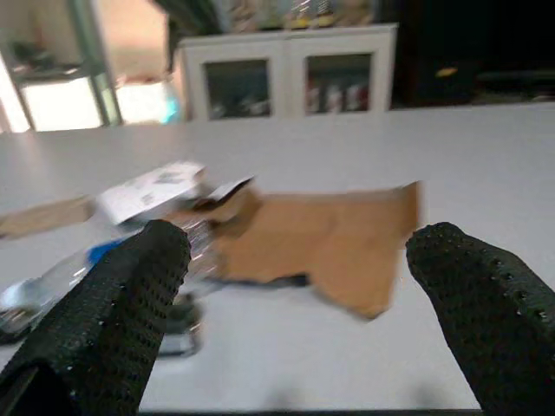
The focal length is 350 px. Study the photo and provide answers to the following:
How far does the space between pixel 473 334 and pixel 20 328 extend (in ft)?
0.890

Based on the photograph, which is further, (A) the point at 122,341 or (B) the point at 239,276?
(B) the point at 239,276

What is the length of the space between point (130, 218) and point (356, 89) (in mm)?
991

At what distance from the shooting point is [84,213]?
1.319ft

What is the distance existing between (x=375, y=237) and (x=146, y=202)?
240 mm

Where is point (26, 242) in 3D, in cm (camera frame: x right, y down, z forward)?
(-25.6, 4.2, 36.0)

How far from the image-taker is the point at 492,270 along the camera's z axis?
7.2 centimetres

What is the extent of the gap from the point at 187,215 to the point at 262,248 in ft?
0.304

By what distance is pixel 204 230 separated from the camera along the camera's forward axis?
0.875ft

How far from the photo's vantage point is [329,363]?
0.692 ft

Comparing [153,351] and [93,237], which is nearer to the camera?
[153,351]

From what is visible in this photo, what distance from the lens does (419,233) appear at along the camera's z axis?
0.329 feet

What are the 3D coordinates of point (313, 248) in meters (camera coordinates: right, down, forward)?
(0.034, 0.041, 0.306)

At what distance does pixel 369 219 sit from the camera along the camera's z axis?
32.8 cm

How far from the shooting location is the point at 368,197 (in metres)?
0.343

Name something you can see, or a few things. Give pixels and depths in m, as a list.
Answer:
- bottle (52, 285): 0.268 m
- cardboard sheet (330, 237): 0.319 m

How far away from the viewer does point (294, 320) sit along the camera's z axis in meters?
0.241

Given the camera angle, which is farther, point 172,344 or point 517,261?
point 172,344
